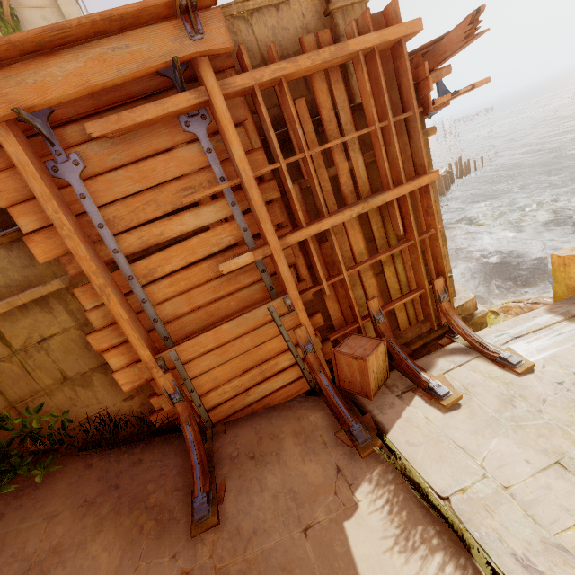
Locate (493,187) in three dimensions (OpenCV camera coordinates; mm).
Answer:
(17504, -8504, 24406)

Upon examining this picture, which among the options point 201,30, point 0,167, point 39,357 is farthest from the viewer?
point 39,357

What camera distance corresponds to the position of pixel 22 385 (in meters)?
3.63

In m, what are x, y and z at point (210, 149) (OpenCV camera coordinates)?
(-0.92, -1.66, 3.46)

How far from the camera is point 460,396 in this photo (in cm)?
365

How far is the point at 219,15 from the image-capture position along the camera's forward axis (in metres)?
2.83

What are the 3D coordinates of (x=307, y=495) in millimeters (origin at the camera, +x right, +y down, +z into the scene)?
(211, 2167, 2996)

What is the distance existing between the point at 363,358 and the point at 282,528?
6.55 feet

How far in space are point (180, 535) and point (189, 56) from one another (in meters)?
4.76

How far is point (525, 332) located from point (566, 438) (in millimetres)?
2168

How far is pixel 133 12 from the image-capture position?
255cm

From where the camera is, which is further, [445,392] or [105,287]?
[445,392]

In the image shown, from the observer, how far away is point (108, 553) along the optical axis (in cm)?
280

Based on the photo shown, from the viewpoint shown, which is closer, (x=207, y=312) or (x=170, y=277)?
(x=170, y=277)

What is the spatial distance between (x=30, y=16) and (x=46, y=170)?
14767mm

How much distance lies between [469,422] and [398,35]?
15.8 ft

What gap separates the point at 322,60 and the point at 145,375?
4407 millimetres

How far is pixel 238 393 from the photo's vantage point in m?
4.13

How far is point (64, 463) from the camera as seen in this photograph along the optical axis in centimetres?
372

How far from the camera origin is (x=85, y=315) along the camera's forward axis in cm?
365

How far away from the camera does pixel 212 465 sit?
344cm

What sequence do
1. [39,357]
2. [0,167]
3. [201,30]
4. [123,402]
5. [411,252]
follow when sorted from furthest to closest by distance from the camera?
1. [411,252]
2. [123,402]
3. [39,357]
4. [0,167]
5. [201,30]

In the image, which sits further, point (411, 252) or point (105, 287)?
point (411, 252)
